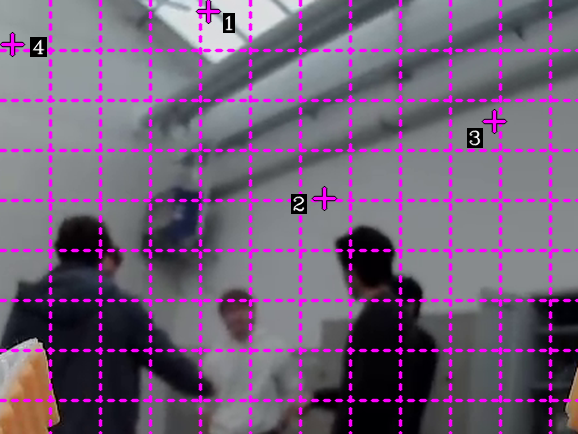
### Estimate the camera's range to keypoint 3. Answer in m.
5.34m

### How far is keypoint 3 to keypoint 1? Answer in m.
3.47m

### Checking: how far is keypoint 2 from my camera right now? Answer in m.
6.75m

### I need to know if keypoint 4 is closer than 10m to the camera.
yes

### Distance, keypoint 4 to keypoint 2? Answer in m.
3.50m

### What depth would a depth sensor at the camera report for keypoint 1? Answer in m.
7.34m

